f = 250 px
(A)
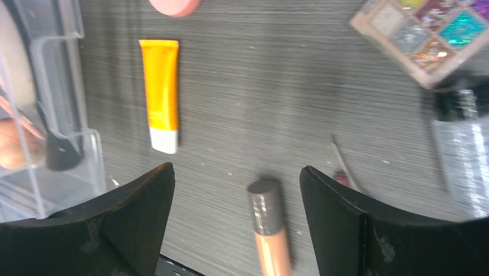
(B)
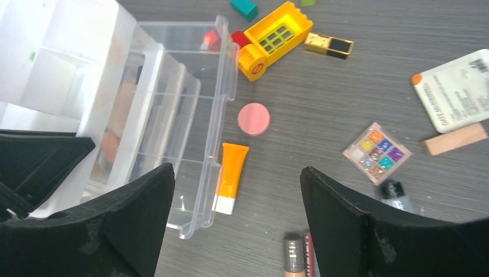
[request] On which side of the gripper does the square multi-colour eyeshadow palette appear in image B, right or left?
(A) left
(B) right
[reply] (B)
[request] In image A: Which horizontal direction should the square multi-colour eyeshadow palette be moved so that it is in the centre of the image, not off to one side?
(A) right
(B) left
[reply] (B)
